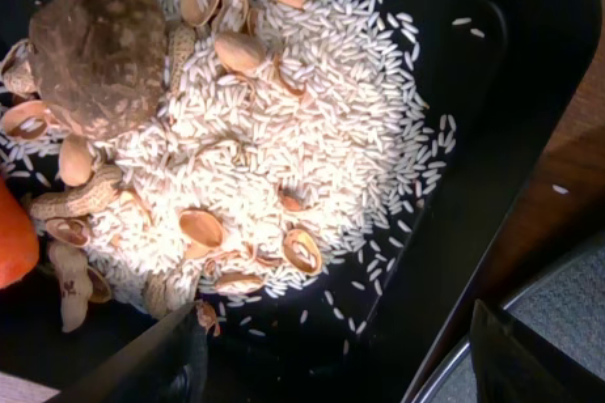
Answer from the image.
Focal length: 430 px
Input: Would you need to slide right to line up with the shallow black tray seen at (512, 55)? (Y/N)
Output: Y.
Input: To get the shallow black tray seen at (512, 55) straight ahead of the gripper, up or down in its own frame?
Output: Move the gripper up.
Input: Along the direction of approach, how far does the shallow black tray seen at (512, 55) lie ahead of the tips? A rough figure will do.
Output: The shallow black tray seen at (512, 55): 9 cm.
